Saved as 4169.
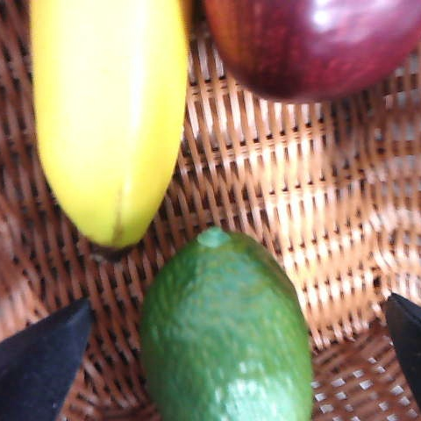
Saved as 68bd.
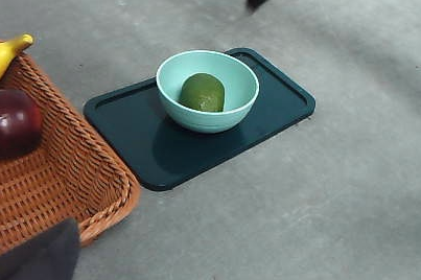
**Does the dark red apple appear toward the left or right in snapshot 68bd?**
left

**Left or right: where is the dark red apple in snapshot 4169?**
right

